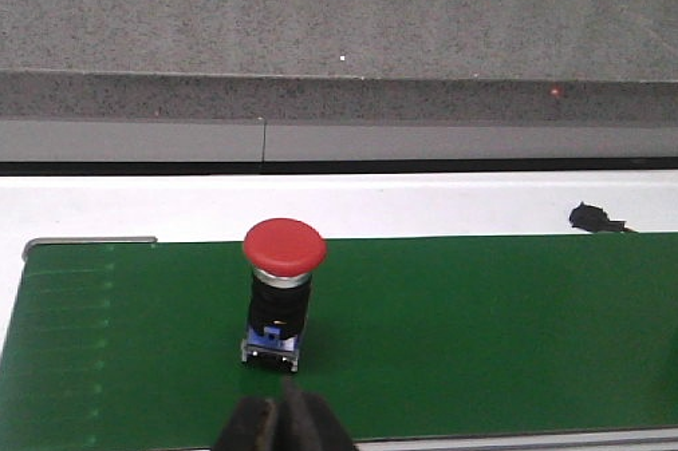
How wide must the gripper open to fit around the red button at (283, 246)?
Close to 0.037 m.
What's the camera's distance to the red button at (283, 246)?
0.295 m or so.
